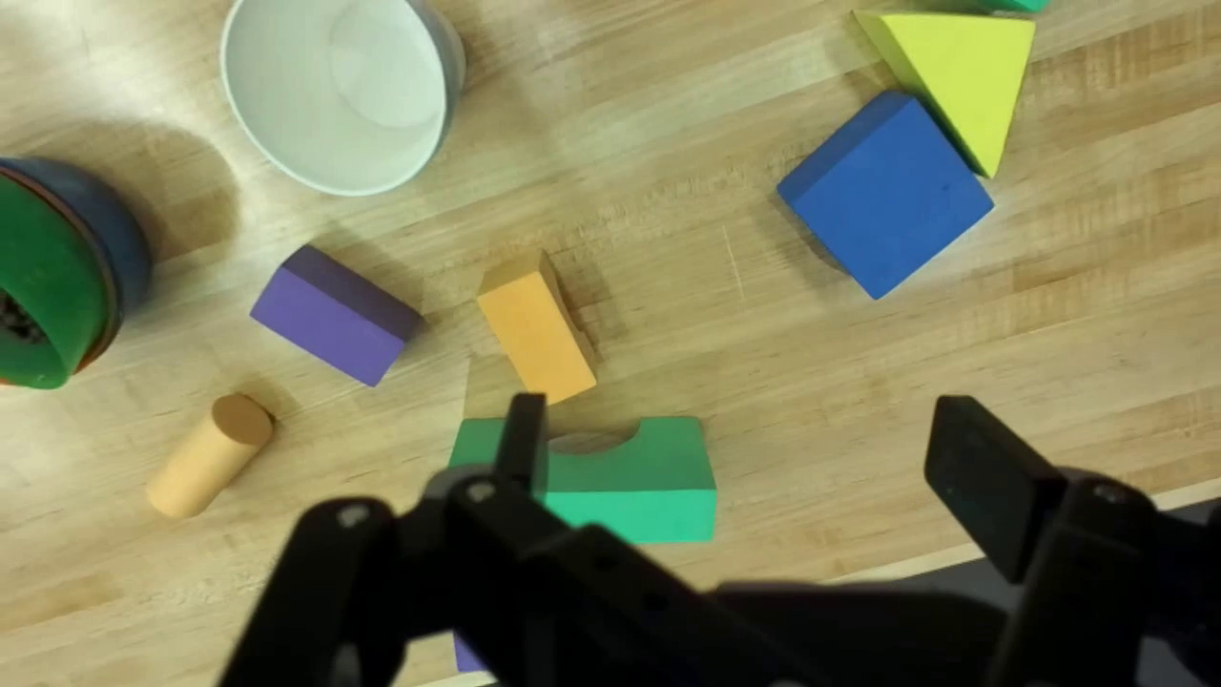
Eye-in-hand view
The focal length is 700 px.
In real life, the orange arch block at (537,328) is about 8 cm long.
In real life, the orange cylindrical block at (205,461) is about 9 cm long.
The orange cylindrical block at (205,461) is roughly 4 cm across.
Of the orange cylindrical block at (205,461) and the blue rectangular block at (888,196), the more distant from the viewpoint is the orange cylindrical block.
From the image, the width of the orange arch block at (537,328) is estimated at 4 cm.
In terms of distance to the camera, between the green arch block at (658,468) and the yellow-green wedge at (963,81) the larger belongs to the green arch block.
